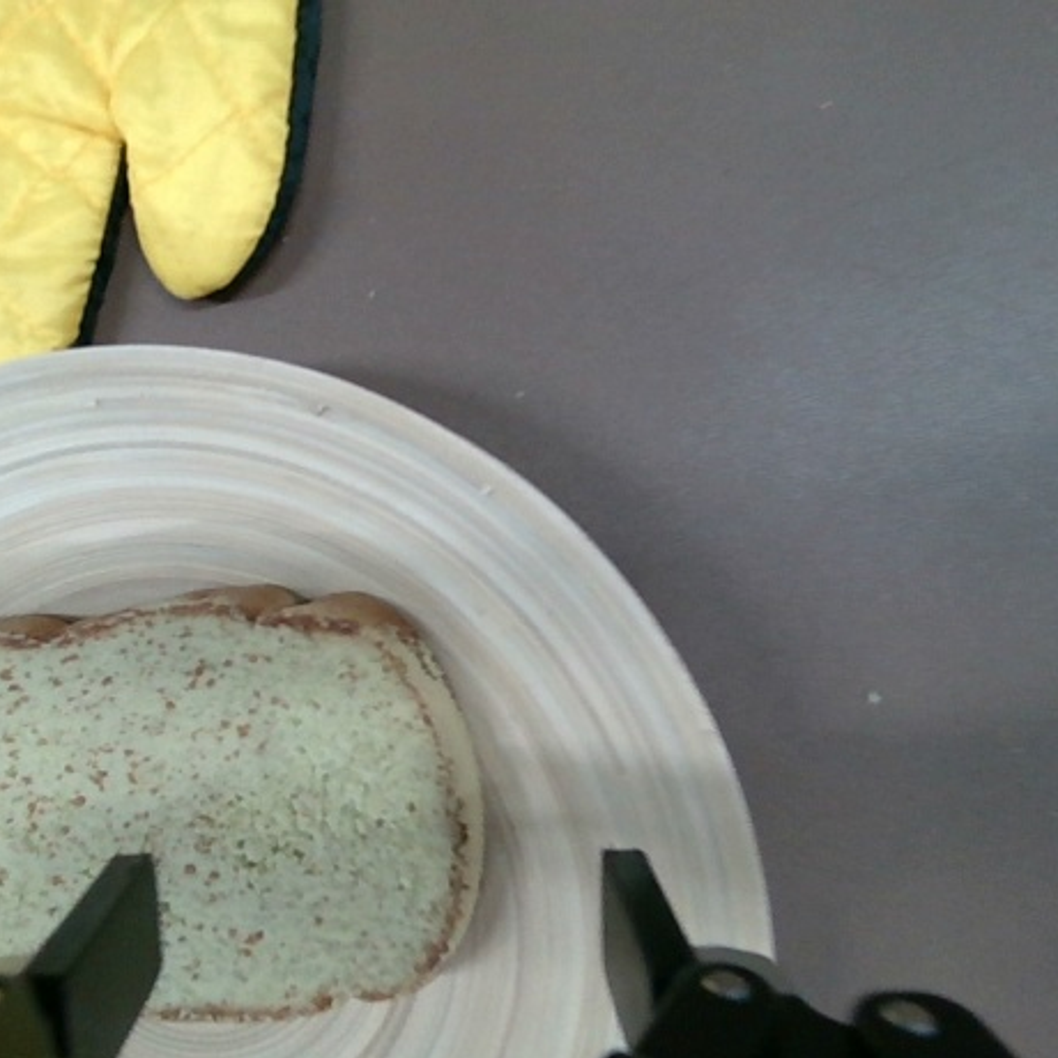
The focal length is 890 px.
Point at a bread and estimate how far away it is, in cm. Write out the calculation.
Location: (261, 737)
Opposite edges: (178, 598), (217, 1017)
Apparent span = √((217 − 178)² + (1017 − 598)²) = 421 px
Actual span ≈ 10.7 cm
Distance = focal length × actual span / apparent span = 890 × 10.7 / 421 = 22.6 cm
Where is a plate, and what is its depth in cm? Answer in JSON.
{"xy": [93, 481], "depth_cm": 22.5}
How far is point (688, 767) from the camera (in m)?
0.196
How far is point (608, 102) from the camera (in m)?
0.231
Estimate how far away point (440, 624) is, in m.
0.216
